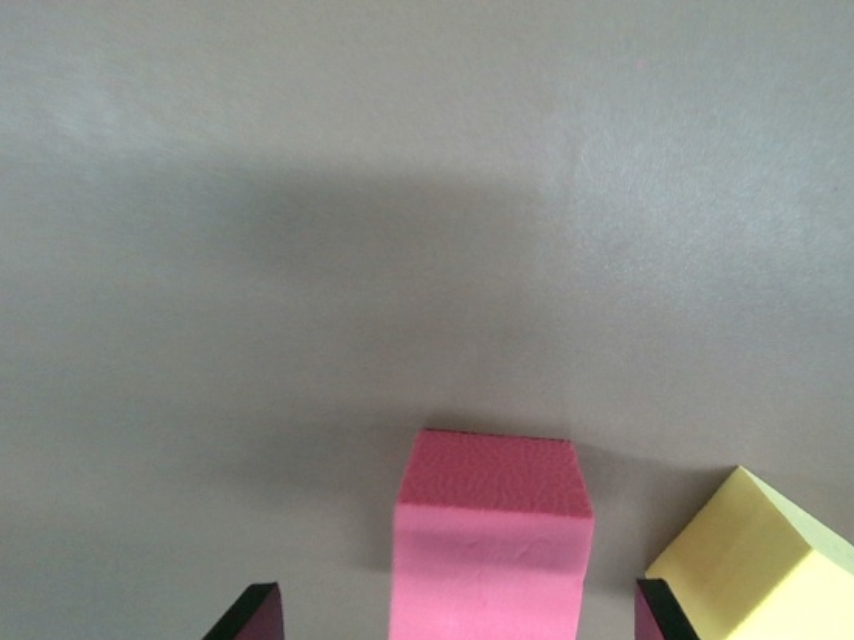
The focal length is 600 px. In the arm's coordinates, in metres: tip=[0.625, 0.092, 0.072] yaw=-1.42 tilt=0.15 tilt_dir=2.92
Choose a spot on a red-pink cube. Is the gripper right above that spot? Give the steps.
Red-pink cube: at (492, 526)
Spot straight below the gripper: (466, 551)
Error right in the picture ~ 0.007 m
Error up in the picture ~ 0.009 m
Picture right, in the arm's axes = (cos(yaw), sin(yaw)) = (cos(-1.42), sin(-1.42)) = (0.150, -0.989)
Picture up, in the arm's axes = (-sin(yaw), cos(yaw)) = (0.989, 0.150)
Move = error right * picture right + error up * picture up = 0.007 * (0.150, -0.989) + 0.009 * (0.989, 0.150) = (0.010, -0.006) m
New position = tip + move = (0.625, 0.092) + (0.010, -0.006) = (0.635, 0.086) m
Distance to move = sqrt(0.010**2 + (-0.006)**2) = 0.012 m
Lined up (within 0.02 m)? 0.012 < 0.02, so yes
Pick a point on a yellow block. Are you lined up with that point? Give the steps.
Yellow block: at (768, 586)
Spot straight below the gripper: (466, 551)
Error right in the picture ~ 0.094 m
Error up in the picture ~ -0.014 m
Picture right, in the arm's axes = (cos(yaw), sin(yaw)) = (cos(-1.42), sin(-1.42)) = (0.150, -0.989)
Picture up, in the arm's axes = (-sin(yaw), cos(yaw)) = (0.989, 0.150)
Move = error right * picture right + error up * picture up = 0.094 * (0.150, -0.989) + (-0.014) * (0.989, 0.150) = (0.000, -0.095) m
New position = tip + move = (0.625, 0.092) + (0.000, -0.095) = (0.625, -0.003) m
Distance to move = sqrt(0.000**2 + (-0.095)**2) = 0.095 m
Lined up (within 0.02 m)? 0.095 >= 0.02, so no
